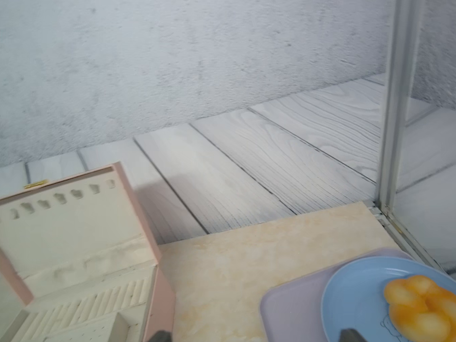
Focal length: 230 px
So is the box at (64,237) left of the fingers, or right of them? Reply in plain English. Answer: The answer is left.
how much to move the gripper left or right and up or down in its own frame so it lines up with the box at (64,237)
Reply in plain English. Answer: Move 30.7 cm left and 12.1 cm down.
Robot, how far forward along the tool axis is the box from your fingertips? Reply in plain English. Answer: 23.8 cm.
